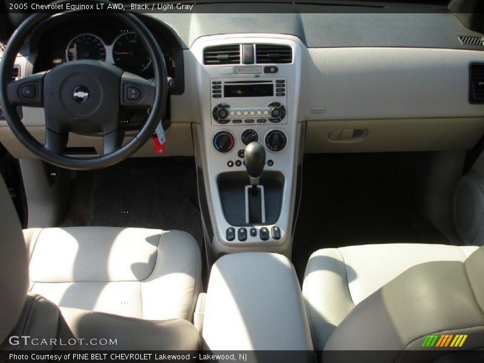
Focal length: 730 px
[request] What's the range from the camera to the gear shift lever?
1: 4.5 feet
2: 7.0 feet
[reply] 2
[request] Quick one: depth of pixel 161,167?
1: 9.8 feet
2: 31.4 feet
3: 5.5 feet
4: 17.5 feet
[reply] 1
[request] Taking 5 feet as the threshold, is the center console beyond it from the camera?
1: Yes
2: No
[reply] 1
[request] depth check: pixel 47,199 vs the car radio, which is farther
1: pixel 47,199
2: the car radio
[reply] 1
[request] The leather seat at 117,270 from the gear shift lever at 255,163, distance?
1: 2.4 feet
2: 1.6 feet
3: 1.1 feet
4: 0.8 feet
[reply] 2
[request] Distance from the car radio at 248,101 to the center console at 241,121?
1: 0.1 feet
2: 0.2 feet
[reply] 2
